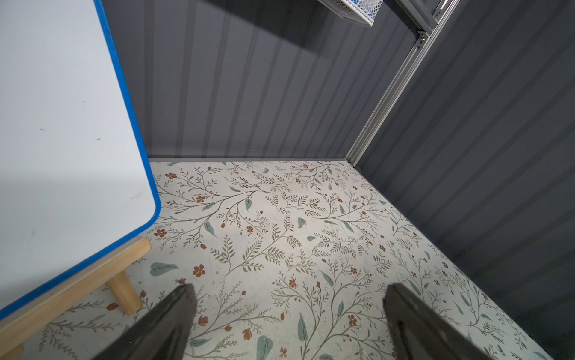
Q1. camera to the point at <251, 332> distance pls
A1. 25.3 centimeters

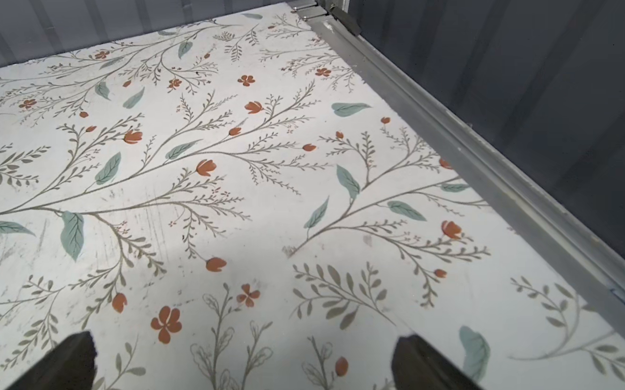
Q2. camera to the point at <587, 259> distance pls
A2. 25.0 centimeters

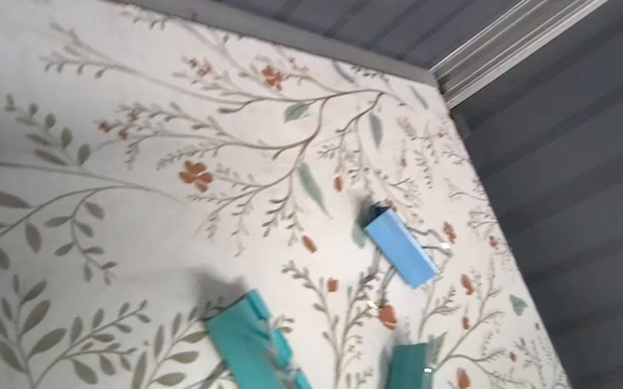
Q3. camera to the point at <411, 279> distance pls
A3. 28.0 centimeters

